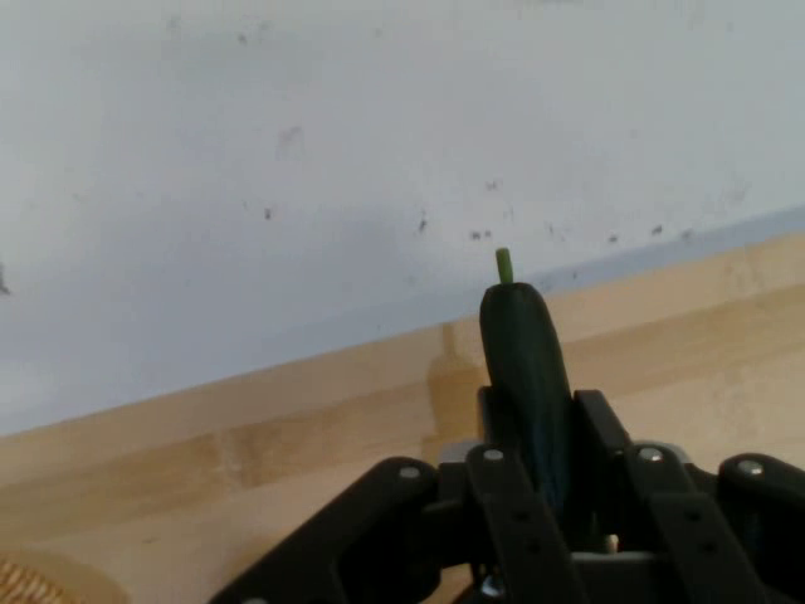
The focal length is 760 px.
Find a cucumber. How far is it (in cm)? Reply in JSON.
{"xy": [518, 334], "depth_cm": 18.9}
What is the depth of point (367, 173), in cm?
33.8
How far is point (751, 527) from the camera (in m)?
0.132
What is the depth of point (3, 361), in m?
0.330
